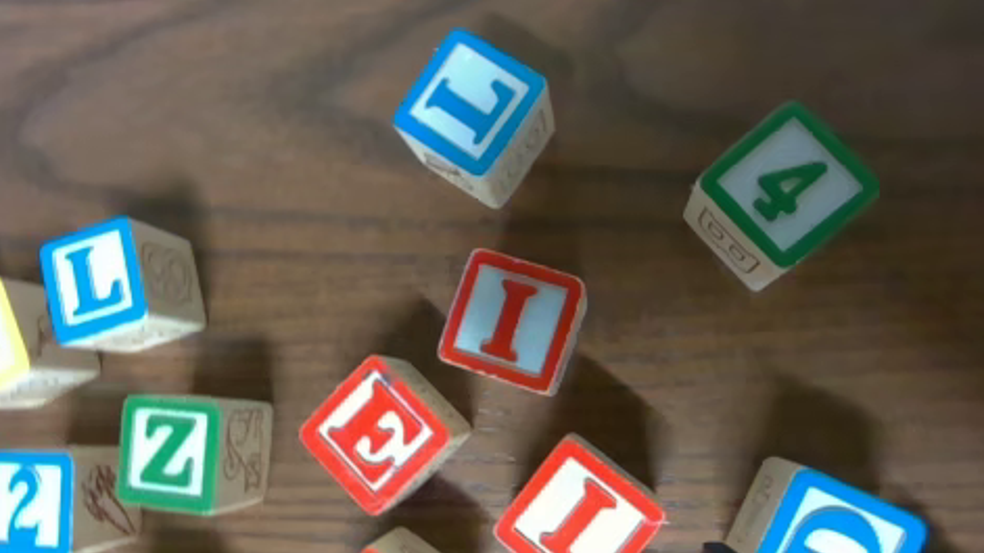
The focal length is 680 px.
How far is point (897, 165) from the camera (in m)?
0.18
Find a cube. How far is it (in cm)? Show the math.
Pixel: (786, 186)
Edges: (735, 146), (819, 244)
Apparent size = √((819 - 735)² + (244 - 146)²) = 129 px
True size ≈ 3.0 cm
Depth = focal length · true size / apparent size = 680 · 3.0 / 129 = 15.8 cm
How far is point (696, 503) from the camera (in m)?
0.18
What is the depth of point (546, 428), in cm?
19.4
